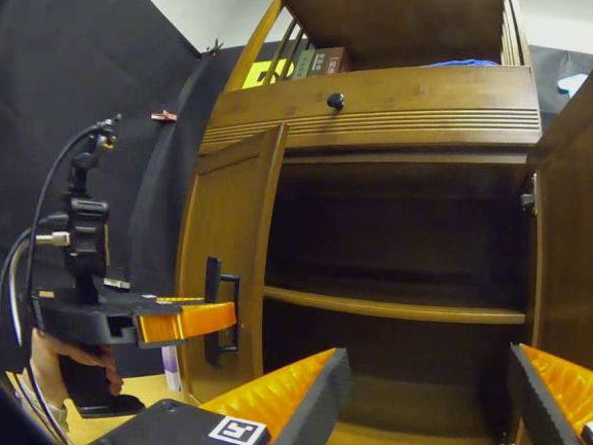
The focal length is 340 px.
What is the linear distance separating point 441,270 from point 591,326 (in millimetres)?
561

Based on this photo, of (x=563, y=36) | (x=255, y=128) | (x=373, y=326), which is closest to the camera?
(x=255, y=128)

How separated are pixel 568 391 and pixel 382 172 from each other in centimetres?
44.9

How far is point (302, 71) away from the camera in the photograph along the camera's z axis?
2.685 ft

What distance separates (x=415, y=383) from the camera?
25.85 inches

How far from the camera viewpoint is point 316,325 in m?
0.808

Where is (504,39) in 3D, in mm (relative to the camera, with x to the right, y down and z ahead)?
(493, -555, 608)

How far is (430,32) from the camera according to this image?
0.704 metres

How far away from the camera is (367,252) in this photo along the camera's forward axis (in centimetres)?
78.3

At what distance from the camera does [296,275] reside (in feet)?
2.794

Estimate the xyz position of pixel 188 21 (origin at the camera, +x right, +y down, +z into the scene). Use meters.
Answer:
(-0.838, -1.341, 1.663)

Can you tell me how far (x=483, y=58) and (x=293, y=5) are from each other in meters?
0.584

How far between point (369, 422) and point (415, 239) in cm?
48.0

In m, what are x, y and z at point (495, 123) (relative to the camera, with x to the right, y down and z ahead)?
(0.241, -0.142, 0.337)

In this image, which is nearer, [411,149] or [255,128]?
[411,149]

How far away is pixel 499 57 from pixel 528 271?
78.2cm

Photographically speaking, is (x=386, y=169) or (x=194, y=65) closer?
(x=386, y=169)

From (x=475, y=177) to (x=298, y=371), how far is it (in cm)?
42.7

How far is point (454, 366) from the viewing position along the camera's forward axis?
0.626 metres

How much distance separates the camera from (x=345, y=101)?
46.1 centimetres

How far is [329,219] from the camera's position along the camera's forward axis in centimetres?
84.8

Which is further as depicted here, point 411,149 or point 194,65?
point 194,65

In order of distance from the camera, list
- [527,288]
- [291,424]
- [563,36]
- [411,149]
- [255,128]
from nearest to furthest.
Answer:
1. [291,424]
2. [527,288]
3. [411,149]
4. [255,128]
5. [563,36]
